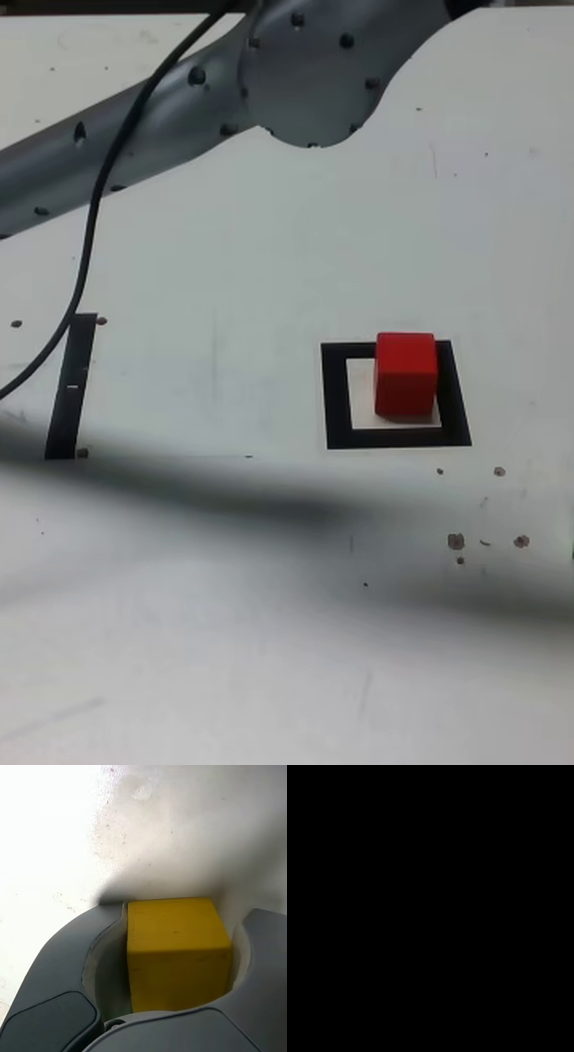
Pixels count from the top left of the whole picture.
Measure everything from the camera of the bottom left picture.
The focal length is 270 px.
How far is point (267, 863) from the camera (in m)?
0.12
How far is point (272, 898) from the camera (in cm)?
13.1
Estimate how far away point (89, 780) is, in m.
0.10
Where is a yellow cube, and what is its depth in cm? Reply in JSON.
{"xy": [177, 954], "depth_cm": 10.0}
